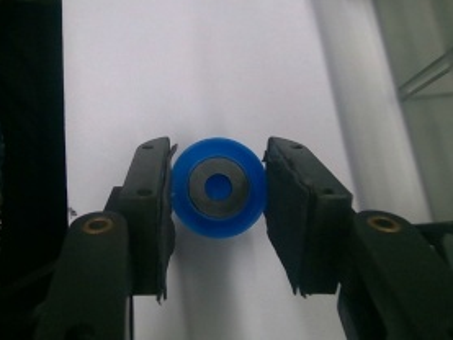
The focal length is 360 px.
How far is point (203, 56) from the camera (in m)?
0.134
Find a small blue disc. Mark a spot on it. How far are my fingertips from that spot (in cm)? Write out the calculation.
Where the fingertips would meet: at (215, 164), depth ≈ 11.2 cm
Small blue disc: at (218, 175), depth ≈ 9.0 cm
Forward = object depth − fingertip depth = 9.0 − 11.2 = -2.2 cm
Right of the fingertips ≈ -0.1 cm
Down from the fingertips ≈ 0.2 cm
Distance = √(forward² + right² + down²) = √((-2.2)² + (-0.1)² + 0.2²) = 2.2 cm
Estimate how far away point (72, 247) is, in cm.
5.9
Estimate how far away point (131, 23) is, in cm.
13.7
